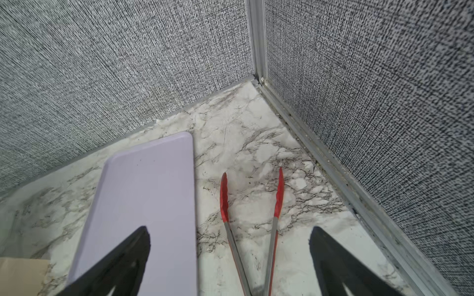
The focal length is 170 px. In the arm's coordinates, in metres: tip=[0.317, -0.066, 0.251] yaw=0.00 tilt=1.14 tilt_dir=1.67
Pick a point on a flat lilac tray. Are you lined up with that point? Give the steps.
Flat lilac tray: at (143, 192)
Where the gripper would land if lowered vertically: (263, 267)
Gap right in the picture ≈ -0.276 m
Gap up in the picture ≈ 0.145 m
Picture right, in the arm's axes = (cos(yaw), sin(yaw)) = (cos(0.00), sin(0.00)) = (1.000, 0.000)
Picture up, in the arm's axes = (-sin(yaw), cos(yaw)) = (0.000, 1.000)
Move = gap right × picture right + gap up × picture up = -0.276 × (1.000, 0.000) + 0.145 × (0.000, 1.000) = (-0.276, 0.145) m
Target = tip + move = (0.317, -0.066) + (-0.276, 0.145) = (0.041, 0.079) m
Distance to move = √((-0.276)² + 0.145²) = 0.312 m
Lined up (within 0.02 m)? 0.312 ≥ 0.02, so no
